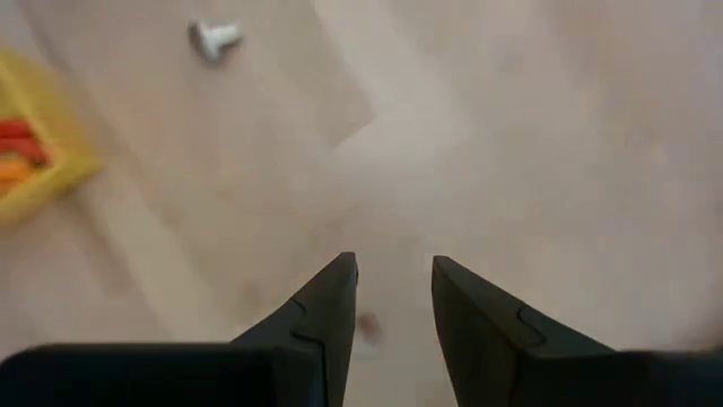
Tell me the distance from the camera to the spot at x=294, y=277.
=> 28.7 cm
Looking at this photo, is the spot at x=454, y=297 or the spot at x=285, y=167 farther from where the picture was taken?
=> the spot at x=285, y=167
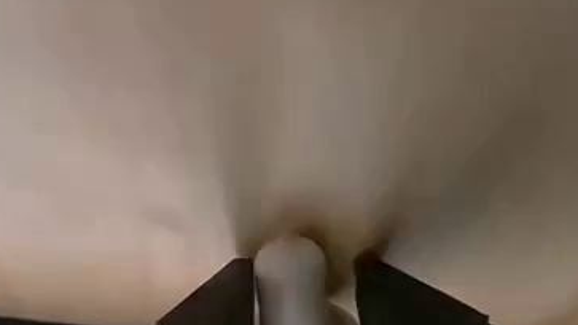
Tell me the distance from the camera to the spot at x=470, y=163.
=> 8.7 cm
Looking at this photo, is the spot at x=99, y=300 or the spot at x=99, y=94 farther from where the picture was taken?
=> the spot at x=99, y=300
